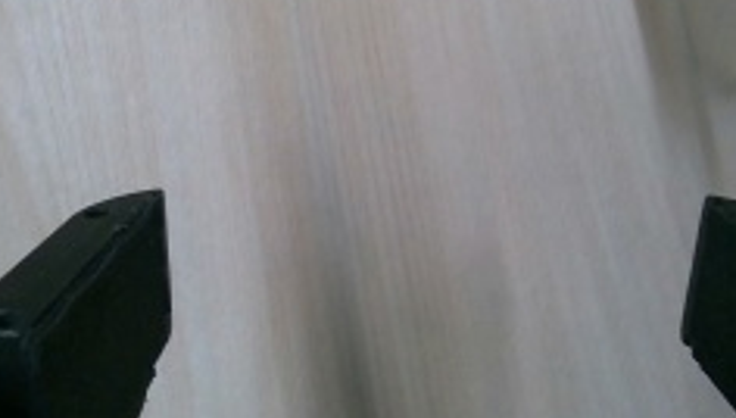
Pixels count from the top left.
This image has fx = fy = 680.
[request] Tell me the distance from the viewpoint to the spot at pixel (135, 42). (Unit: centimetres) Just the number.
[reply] 15
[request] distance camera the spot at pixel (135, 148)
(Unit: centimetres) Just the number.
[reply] 15
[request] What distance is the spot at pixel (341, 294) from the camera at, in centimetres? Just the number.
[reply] 15
